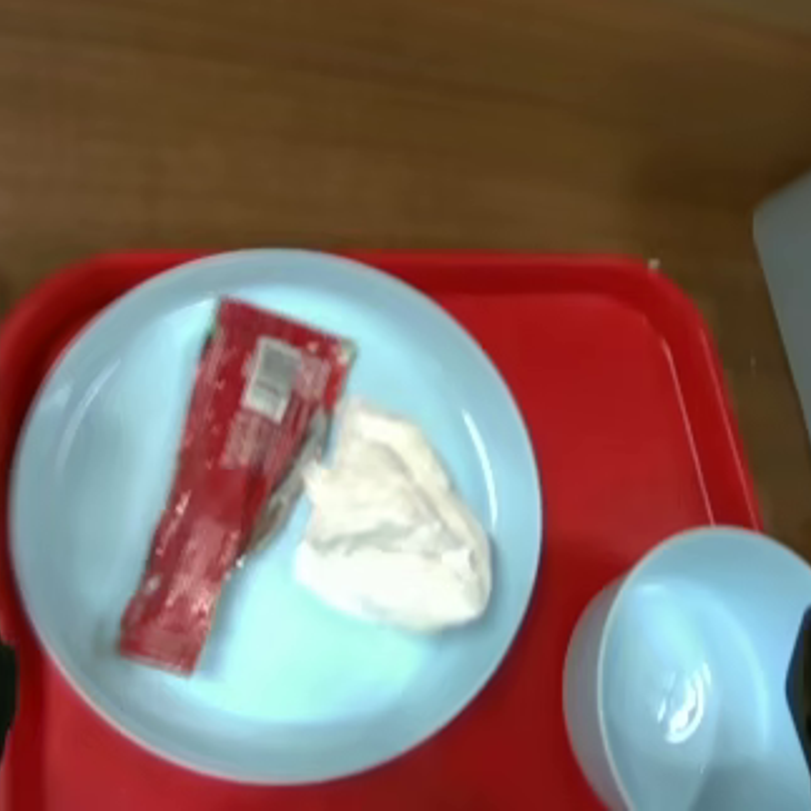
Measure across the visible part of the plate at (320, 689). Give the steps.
Real span ≈ 18.3 cm
Opposite edges: (11, 517), (538, 517)
Span in pixels = 538 - 11 = 527 px
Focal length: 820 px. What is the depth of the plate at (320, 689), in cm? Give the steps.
Distance from the camera = focal length × real span / span in pixels = 820 × 18.3 / 527 = 28.5 cm
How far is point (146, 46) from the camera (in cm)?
34.9
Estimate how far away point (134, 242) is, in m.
0.316
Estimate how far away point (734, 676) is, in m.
0.328
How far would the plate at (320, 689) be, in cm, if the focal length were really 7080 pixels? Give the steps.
Distance from the camera = focal length × real span / span in pixels = 7080 × 18.3 / 527 = 245.9 cm
